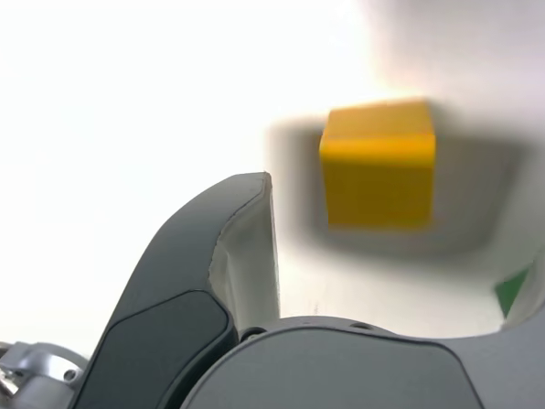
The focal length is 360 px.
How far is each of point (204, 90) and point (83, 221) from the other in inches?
5.82

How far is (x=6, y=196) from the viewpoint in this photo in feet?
0.860

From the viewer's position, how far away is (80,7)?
0.168 metres

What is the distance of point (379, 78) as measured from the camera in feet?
0.505

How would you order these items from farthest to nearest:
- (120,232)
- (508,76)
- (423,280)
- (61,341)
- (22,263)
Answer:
1. (61,341)
2. (22,263)
3. (120,232)
4. (423,280)
5. (508,76)

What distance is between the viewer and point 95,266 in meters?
0.285

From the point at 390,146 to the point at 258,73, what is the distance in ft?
0.242

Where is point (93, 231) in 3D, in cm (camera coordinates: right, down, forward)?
(-13.2, 2.0, 26.0)

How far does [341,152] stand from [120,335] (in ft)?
0.312

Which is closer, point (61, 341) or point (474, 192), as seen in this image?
point (474, 192)

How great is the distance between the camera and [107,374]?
6.1 centimetres

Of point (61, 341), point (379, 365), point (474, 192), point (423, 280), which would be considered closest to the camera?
point (379, 365)

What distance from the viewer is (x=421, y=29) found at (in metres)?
0.140

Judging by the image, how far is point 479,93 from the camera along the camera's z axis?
148 mm

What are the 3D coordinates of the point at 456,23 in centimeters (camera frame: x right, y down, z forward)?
(7.0, -6.9, 13.6)

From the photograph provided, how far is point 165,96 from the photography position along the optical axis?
184mm

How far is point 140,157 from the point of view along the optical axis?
211 mm

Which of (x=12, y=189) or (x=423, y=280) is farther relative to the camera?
(x=12, y=189)

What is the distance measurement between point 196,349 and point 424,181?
0.334 feet

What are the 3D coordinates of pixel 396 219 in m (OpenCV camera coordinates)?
(0.049, 0.006, 0.141)

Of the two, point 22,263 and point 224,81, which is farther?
point 22,263

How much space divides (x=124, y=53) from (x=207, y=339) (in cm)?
16.2

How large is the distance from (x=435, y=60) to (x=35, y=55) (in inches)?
7.86
